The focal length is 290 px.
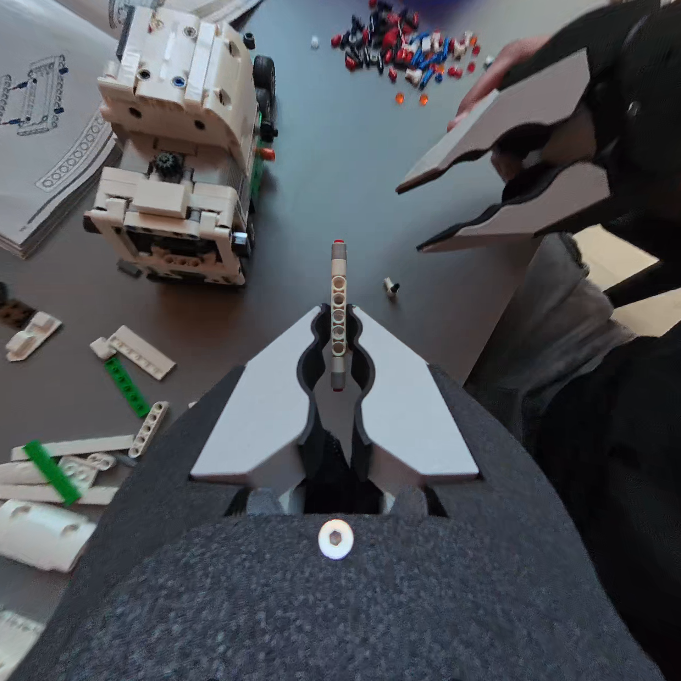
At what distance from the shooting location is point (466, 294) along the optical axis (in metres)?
0.258

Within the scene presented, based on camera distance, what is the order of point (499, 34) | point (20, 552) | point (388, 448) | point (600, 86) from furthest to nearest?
1. point (499, 34)
2. point (20, 552)
3. point (600, 86)
4. point (388, 448)

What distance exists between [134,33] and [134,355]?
18.5 centimetres

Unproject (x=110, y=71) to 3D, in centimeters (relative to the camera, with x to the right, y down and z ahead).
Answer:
(-11.4, -13.3, 14.1)

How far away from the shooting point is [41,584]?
183 millimetres

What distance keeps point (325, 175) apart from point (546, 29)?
331 mm

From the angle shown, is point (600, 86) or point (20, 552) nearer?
point (600, 86)

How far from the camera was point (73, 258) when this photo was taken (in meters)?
0.217

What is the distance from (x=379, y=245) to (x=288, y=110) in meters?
0.152

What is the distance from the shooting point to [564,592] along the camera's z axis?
47mm

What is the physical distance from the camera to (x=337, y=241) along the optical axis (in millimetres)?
142

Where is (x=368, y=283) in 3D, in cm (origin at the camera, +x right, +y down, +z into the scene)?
(2.4, -4.9, 24.7)

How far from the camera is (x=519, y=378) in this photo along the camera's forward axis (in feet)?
1.326

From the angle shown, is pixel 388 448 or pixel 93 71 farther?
pixel 93 71

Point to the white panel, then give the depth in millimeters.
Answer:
(339, 317), 139 millimeters

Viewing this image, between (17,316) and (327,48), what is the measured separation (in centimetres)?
35.5

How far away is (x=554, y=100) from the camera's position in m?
0.145

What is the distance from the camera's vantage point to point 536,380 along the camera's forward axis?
39.3 cm
